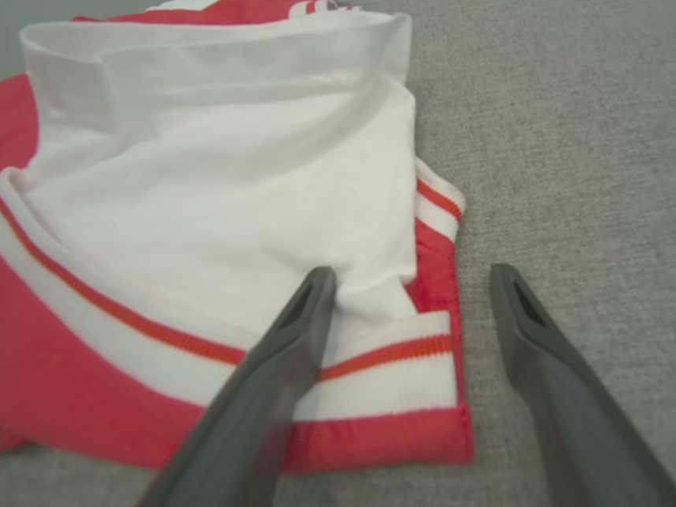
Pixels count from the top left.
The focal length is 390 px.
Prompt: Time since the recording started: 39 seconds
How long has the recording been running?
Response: 39 seconds

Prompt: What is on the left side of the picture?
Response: It is a piece of red and white fabric with striped edging, probably a garment.

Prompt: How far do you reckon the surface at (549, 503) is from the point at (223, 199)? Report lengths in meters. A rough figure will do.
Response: 0.12

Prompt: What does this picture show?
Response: A close view from a gripper shows its two dark fingers over a crumpled red and white garment with striped trim, lying on a grey surface.

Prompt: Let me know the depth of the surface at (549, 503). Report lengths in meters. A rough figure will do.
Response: 0.07

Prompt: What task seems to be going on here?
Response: The gripper seems to be handling a piece of clothing, perhaps to fold it.

